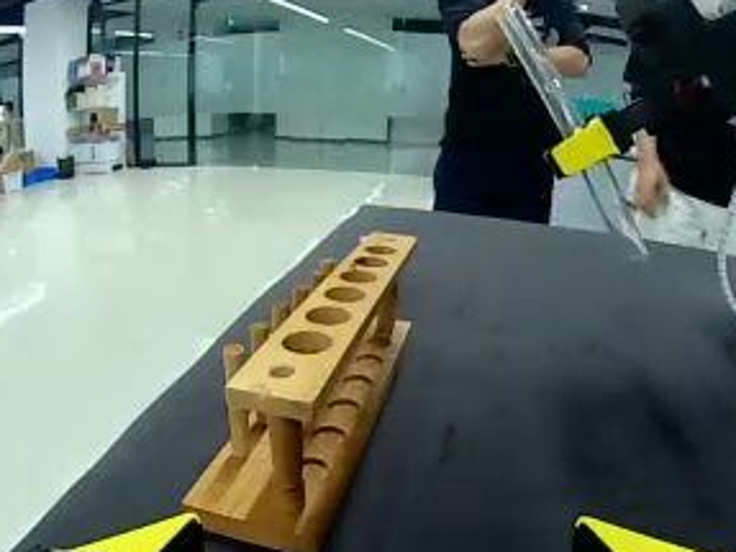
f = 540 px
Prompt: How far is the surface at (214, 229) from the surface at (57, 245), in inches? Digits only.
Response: 50.9

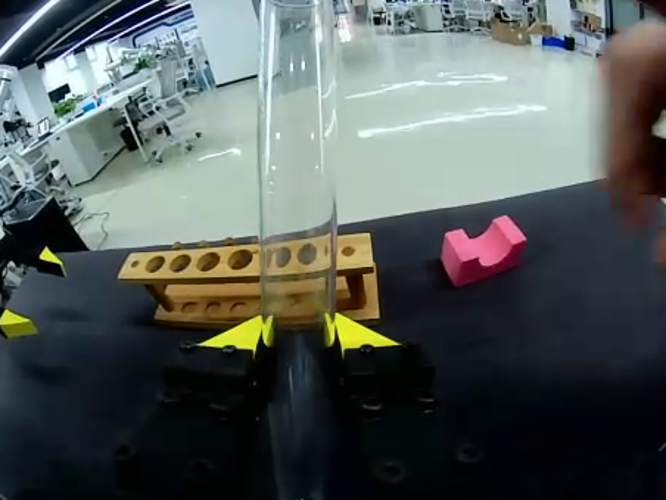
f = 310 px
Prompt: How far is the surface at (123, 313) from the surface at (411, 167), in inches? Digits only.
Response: 74.0

